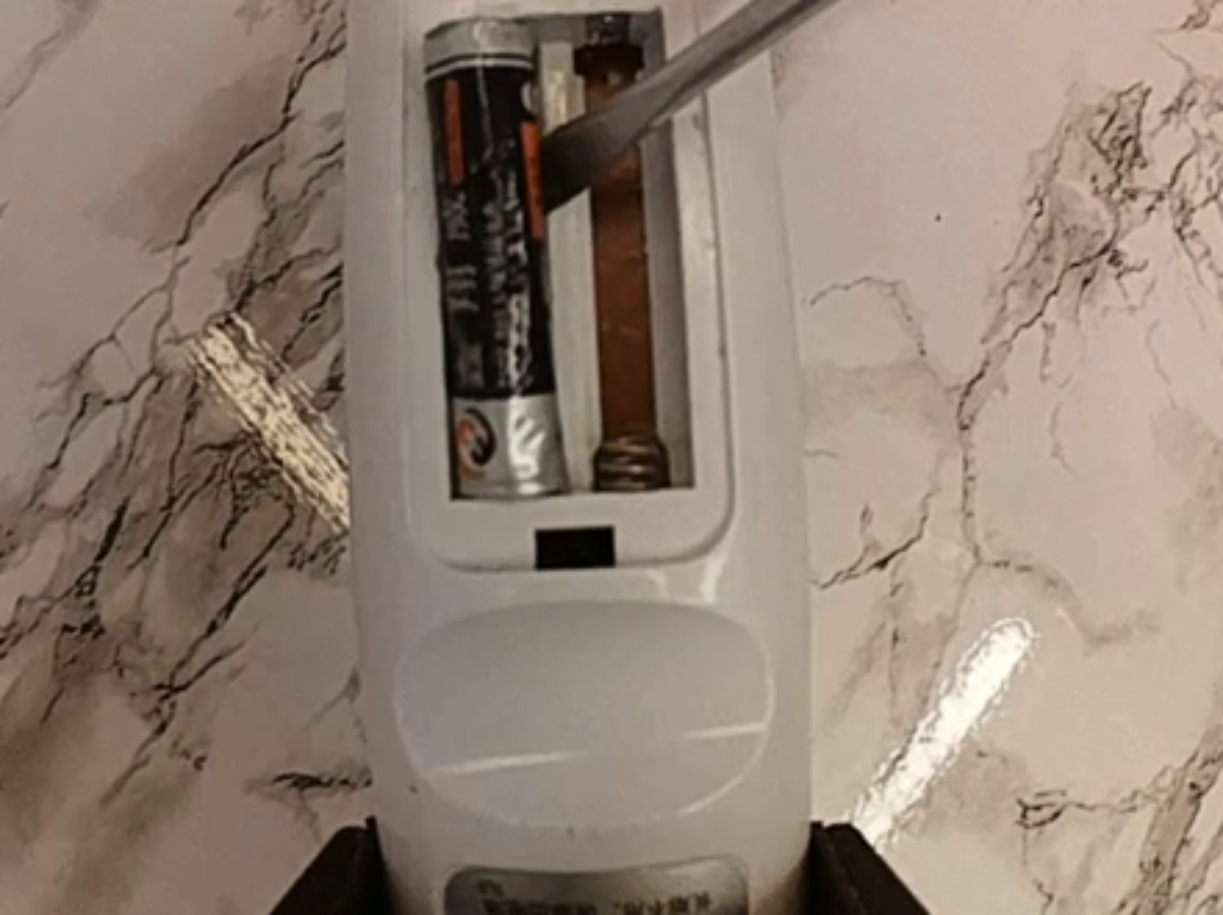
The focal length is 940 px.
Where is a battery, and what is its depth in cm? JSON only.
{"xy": [506, 445], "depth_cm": 8.1}
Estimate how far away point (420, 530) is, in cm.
8.1
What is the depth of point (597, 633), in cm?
7.9
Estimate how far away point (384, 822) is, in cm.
8.3
